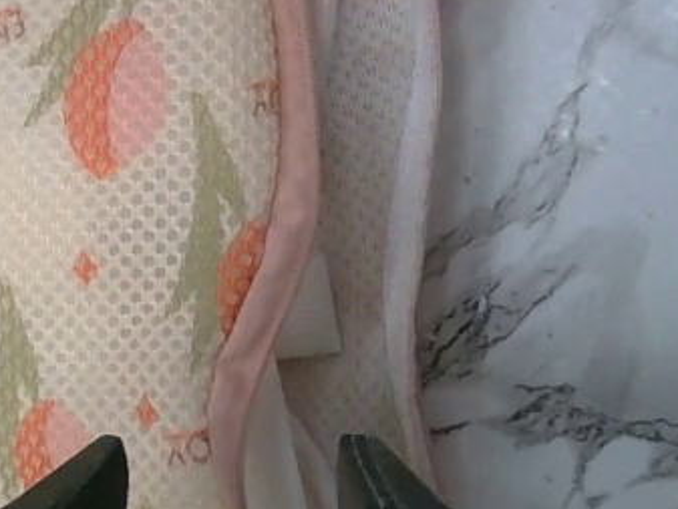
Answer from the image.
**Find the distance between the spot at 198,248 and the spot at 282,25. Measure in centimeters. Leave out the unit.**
5

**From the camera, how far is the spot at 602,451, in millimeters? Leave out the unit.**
199

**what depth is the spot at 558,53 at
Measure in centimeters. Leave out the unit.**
21

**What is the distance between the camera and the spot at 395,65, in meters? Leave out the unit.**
0.22

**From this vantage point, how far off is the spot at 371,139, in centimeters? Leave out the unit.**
22

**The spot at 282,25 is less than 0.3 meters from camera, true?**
yes

